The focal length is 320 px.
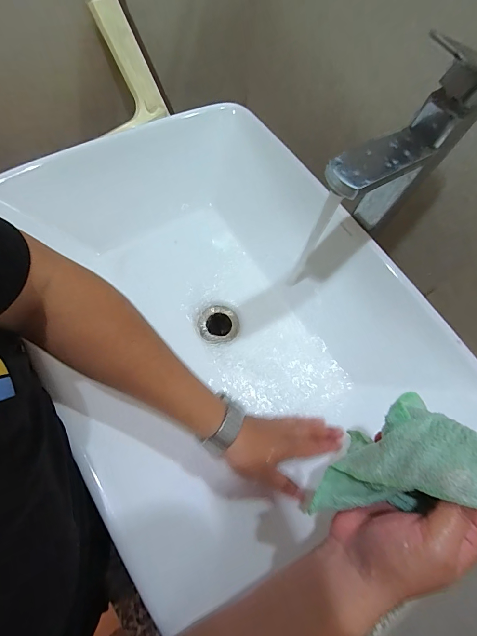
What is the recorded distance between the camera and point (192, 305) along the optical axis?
472mm

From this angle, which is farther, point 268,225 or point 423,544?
point 268,225

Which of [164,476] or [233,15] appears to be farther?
[233,15]

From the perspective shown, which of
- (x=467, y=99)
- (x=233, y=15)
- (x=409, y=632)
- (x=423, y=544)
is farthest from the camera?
(x=233, y=15)

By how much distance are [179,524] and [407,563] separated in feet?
0.682

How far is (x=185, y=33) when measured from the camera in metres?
0.521

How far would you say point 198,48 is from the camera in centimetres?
54.4

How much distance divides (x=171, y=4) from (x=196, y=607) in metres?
0.750

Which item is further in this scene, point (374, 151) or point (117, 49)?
point (117, 49)

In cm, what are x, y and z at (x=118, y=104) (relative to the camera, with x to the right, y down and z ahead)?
(-19.9, -35.1, 51.8)

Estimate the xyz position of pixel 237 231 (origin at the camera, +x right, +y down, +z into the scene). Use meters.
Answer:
(-0.004, -0.139, 0.511)

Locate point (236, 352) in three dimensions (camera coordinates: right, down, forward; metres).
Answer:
(-0.004, 0.048, 0.451)

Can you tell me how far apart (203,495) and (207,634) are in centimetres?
12.7

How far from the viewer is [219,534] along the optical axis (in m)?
0.326

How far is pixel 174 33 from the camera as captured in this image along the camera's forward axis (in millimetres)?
510

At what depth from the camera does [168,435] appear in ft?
1.249

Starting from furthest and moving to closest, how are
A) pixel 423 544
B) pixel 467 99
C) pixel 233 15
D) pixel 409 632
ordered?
1. pixel 233 15
2. pixel 409 632
3. pixel 467 99
4. pixel 423 544

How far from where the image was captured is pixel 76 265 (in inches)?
10.37

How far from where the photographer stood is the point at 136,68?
45.9 cm

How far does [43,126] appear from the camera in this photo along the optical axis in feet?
1.637

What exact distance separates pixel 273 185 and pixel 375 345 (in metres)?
0.294

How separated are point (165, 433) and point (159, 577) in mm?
139

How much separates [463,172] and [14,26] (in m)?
0.598
